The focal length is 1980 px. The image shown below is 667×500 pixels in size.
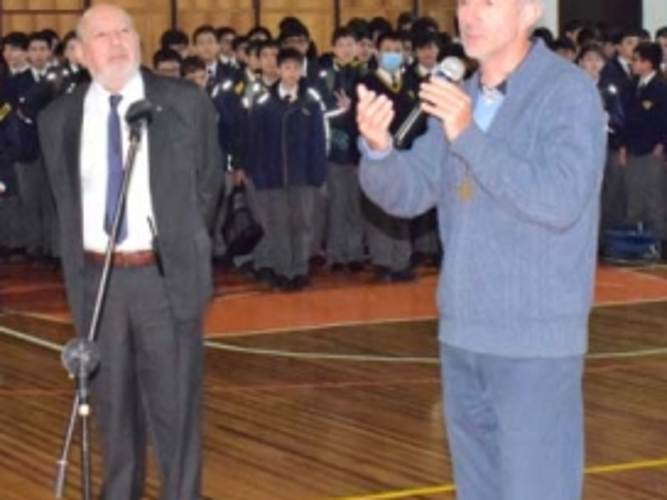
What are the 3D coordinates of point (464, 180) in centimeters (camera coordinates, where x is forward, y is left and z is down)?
(502, -33, -18)

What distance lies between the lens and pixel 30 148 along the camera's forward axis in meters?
15.8

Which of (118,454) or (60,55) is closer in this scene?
(118,454)

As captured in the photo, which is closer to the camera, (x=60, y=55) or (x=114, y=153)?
(x=114, y=153)

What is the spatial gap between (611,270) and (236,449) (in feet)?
24.3

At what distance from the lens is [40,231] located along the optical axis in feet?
54.9

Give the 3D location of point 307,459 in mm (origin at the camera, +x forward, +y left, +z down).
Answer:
(9083, 117, 960)

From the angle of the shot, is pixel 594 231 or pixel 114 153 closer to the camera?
pixel 594 231

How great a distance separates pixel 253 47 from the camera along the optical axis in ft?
53.1

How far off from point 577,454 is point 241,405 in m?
5.58

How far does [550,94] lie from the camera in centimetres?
490

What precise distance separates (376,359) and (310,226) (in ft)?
11.8

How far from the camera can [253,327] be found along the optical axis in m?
13.3

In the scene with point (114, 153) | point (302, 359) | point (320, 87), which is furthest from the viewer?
point (320, 87)

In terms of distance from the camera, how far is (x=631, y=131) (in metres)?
17.1

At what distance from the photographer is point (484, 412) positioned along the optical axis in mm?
5060

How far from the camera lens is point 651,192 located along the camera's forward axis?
56.2ft

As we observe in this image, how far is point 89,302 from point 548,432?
263 cm

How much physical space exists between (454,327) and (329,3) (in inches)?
686

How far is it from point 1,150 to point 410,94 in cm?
339

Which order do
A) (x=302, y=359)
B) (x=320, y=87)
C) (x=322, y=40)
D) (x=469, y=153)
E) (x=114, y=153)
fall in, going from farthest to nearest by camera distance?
1. (x=322, y=40)
2. (x=320, y=87)
3. (x=302, y=359)
4. (x=114, y=153)
5. (x=469, y=153)

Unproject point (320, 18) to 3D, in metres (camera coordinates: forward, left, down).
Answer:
(22.14, 0.15, -2.60)

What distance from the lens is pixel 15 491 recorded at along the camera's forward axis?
8477 millimetres
